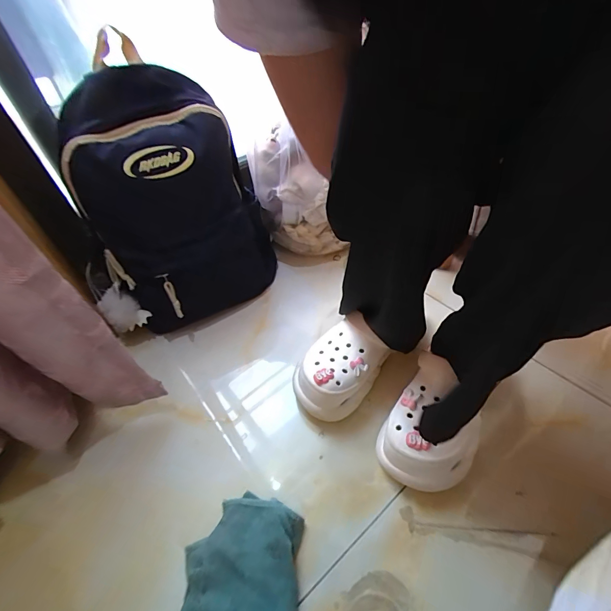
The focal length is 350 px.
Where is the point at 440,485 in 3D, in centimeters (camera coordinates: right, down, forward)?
(15.9, 21.2, 40.8)

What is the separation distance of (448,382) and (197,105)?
0.516 metres

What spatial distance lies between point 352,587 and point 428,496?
0.131 m

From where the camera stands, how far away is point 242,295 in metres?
0.617

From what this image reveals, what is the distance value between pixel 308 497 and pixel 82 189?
20.02 inches

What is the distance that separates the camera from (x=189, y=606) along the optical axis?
14.10 inches

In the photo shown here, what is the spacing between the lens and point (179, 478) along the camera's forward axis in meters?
0.464

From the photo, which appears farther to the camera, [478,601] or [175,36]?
[175,36]

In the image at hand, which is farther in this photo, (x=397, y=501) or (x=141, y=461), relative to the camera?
(x=141, y=461)

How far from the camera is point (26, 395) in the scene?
39.1 centimetres

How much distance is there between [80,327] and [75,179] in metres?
0.220

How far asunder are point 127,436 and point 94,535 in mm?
122

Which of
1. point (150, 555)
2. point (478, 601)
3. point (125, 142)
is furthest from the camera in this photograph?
point (125, 142)

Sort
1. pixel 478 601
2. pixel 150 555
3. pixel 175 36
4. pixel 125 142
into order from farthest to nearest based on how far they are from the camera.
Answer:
pixel 175 36
pixel 125 142
pixel 150 555
pixel 478 601

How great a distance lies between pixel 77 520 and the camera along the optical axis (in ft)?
1.416

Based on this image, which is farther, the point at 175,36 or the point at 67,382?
the point at 175,36

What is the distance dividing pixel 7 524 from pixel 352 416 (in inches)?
17.77

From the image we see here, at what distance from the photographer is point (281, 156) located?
0.577 m

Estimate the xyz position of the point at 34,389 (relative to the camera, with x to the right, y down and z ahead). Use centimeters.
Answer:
(-32.6, 10.1, 41.7)

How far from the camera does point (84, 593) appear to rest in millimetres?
384

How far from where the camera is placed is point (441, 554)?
1.250 ft

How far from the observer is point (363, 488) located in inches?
17.12

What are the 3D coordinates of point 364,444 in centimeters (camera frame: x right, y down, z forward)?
(8.0, 18.9, 47.1)
